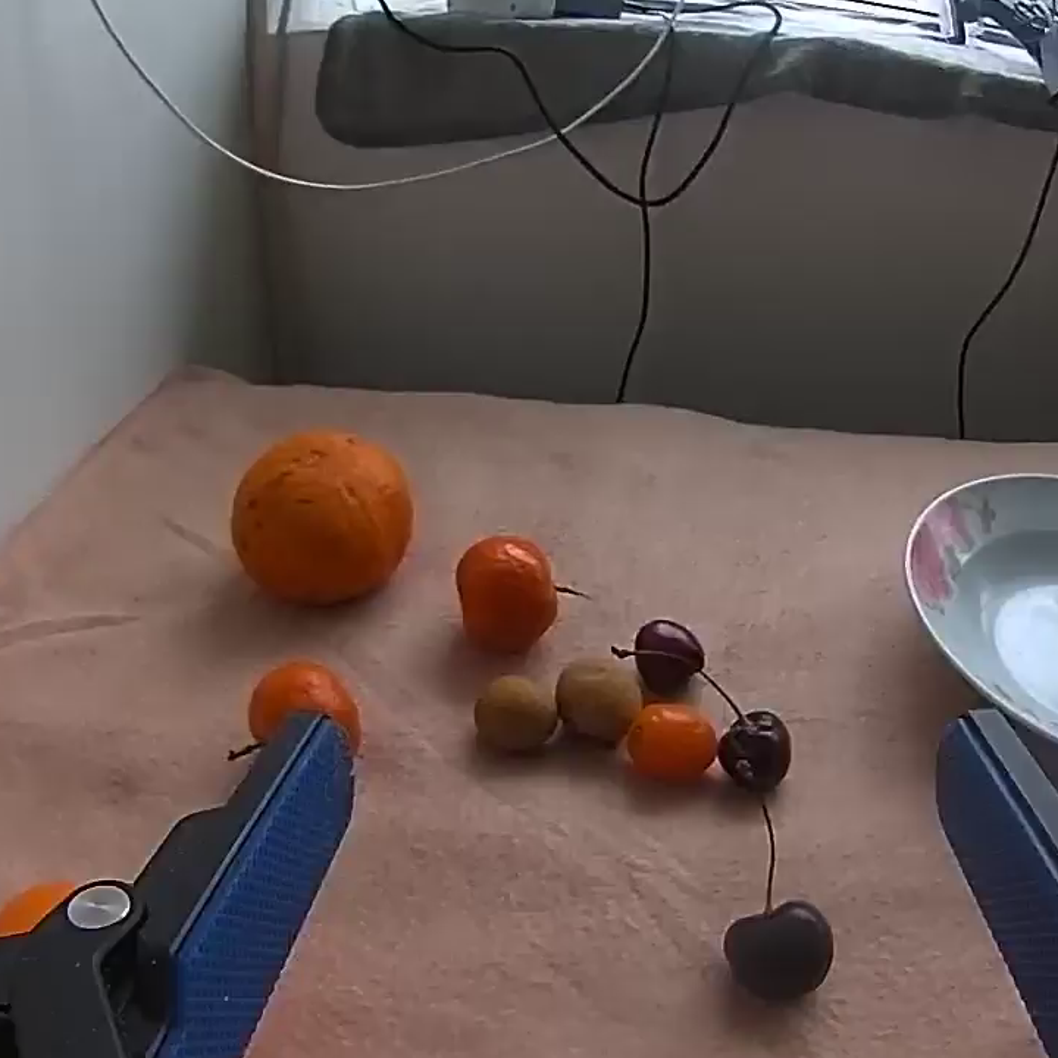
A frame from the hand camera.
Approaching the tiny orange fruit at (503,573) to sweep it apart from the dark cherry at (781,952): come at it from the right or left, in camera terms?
right
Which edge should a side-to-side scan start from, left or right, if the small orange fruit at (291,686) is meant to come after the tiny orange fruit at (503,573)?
right
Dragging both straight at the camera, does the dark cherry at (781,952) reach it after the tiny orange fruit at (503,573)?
no
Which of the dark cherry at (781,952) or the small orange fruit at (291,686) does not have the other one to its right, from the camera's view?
the dark cherry
